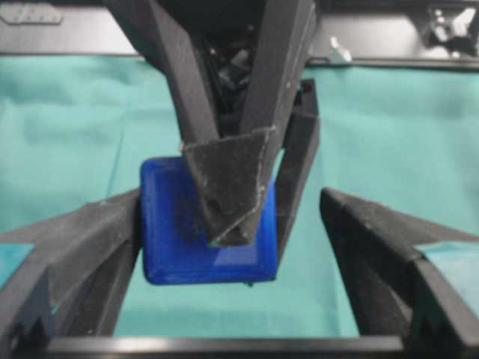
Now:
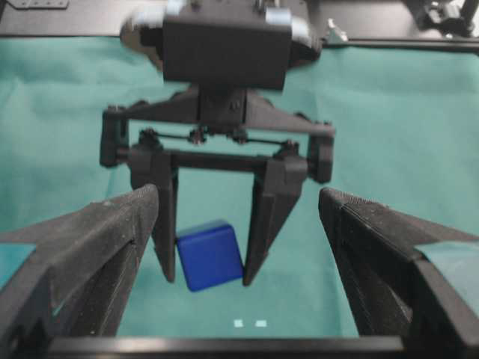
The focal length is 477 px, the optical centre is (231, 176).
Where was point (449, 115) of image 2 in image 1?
[456, 141]
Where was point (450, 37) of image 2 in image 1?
[457, 56]
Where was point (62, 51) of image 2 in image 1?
[55, 70]
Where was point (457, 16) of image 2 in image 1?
[464, 33]
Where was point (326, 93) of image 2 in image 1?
[329, 117]
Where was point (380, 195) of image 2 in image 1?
hidden
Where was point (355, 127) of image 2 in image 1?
[359, 154]
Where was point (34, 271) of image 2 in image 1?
on the gripper
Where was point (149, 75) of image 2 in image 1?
[145, 96]
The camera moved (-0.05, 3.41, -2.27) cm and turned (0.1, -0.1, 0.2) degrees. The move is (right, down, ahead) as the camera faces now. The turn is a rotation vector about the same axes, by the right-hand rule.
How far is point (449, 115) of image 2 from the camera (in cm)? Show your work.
In image 1: (456, 141)
Lens distortion: small
Corrected for the turn = (456, 141) rotated by (-0.1, 0.1, -0.2) degrees = (457, 141)
Shift in y = 141 - 115 = 26 px
Pixels from centre = 141 - 176 = -35 px
Depth = (focal length × move down - pixels from centre × move ahead) / shift = (477 × 3.41 - (-35) × (-2.27)) / 26 = (1626.57 - 79.45) / 26 = 1547.12 / 26 = 59.5 cm
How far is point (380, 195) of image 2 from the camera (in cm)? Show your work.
In image 1: hidden, so can't triangulate
Depth ≈ 51.1 cm
